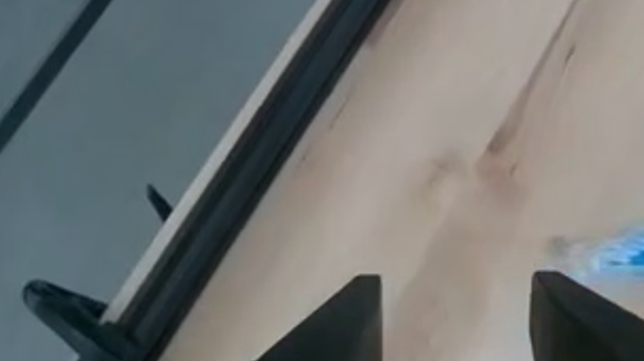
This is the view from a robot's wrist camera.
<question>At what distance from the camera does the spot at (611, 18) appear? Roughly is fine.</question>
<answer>33cm or so.</answer>
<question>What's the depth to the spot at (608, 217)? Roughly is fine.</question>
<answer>Roughly 29cm.</answer>
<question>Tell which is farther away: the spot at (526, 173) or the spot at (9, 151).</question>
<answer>It would be the spot at (9, 151).</answer>
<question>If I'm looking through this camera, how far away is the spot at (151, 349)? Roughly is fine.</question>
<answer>Close to 35cm.</answer>
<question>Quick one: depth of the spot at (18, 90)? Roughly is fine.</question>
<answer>Somewhere near 195cm.</answer>
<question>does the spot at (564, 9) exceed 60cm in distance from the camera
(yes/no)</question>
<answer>No.</answer>
